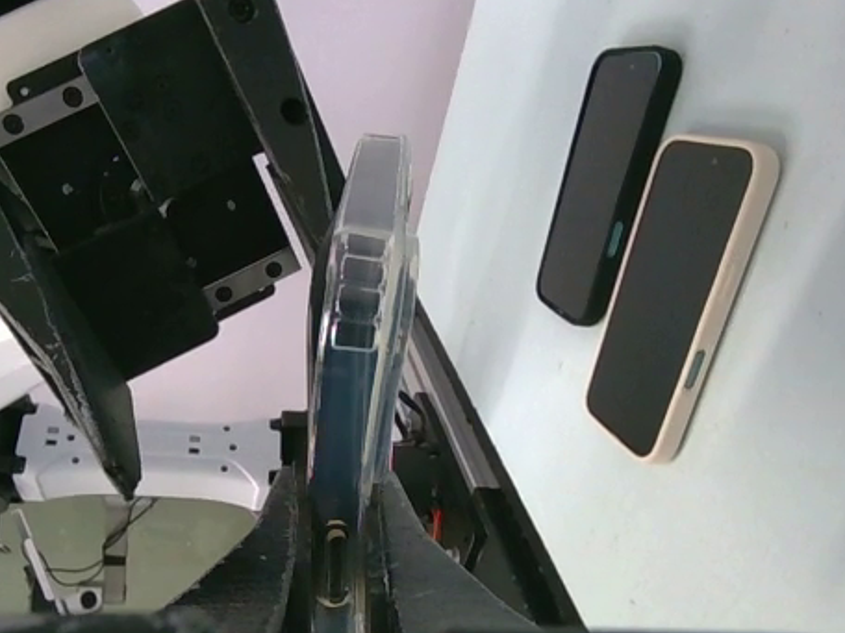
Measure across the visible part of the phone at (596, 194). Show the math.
Real span: about 14.9 cm
Endpoints: (559, 313), (644, 47)
Apparent span = sqrt((644 - 559)^2 + (313 - 47)^2) = 279 px
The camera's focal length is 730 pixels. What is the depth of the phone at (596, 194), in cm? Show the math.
Depth = focal length * real span / apparent span = 730 * 14.9 / 279 = 39.0 cm
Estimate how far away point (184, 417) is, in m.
0.941
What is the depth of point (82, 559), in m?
1.024
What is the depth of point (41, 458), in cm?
52.5
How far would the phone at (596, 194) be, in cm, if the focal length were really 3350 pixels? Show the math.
Depth = focal length * real span / apparent span = 3350 * 14.9 / 279 = 178.9 cm
